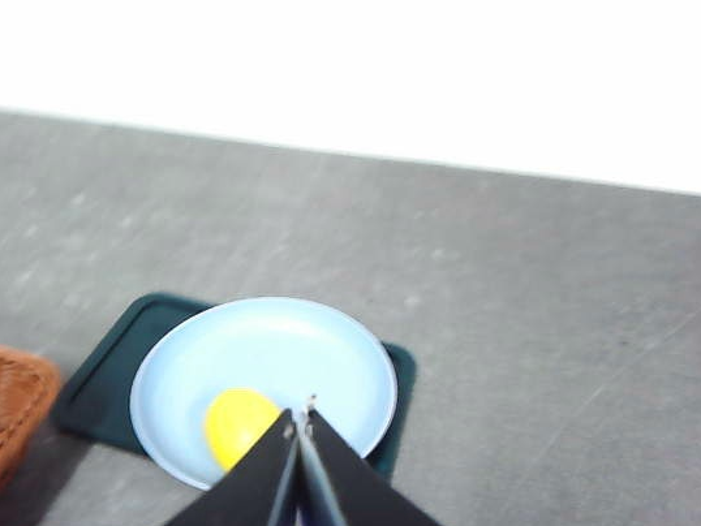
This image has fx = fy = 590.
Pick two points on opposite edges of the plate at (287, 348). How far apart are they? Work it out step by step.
Real span ≈ 20.0 cm
Edges: (131, 413), (389, 360)
Span in pixels = √((389 - 131)² + (413 - 360)²) = 263 px
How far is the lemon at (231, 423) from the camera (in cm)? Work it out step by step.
Real span ≈ 5.0 cm
Edges: (209, 449), (259, 393)
Span in pixels = √((259 - 209)² + (449 - 393)²) = 75 px
Depth = focal length × real span / span in pixels = 590 × 5.0 / 75 = 39.3 cm
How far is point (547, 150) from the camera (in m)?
0.72
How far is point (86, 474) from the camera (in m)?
0.43
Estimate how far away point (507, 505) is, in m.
0.41
